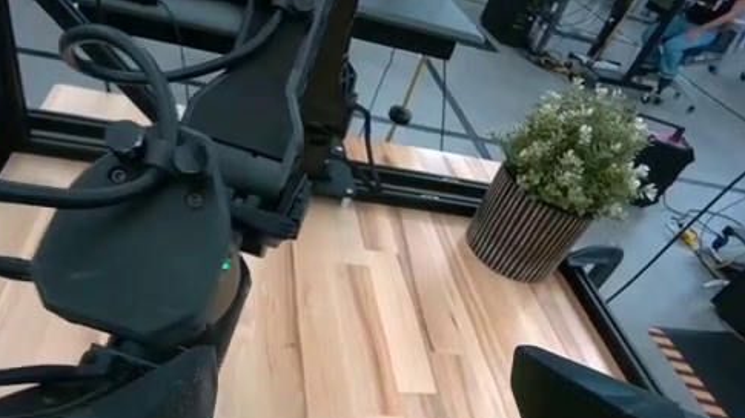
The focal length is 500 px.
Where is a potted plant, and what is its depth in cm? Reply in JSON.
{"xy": [569, 177], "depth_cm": 54.0}
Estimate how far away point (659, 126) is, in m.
2.864
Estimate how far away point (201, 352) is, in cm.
10.1
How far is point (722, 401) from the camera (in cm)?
190.0
